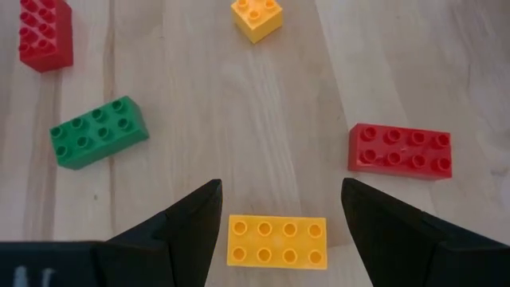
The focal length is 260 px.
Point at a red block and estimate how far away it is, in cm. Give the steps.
Pixel: (398, 150)
Edges: (398, 174), (403, 128)
Span in pixels = sqrt((403 - 398)**2 + (174 - 128)**2) = 46 px
Real span ~ 3.3 cm
Distance from the camera = focal length * real span / span in pixels = 260 * 3.3 / 46 = 18.7 cm
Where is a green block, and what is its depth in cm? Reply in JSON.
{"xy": [98, 131], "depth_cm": 18.6}
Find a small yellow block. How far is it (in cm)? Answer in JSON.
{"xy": [256, 17], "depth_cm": 20.5}
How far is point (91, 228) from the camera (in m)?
0.190
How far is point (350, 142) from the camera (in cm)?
19.3
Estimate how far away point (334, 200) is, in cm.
18.7
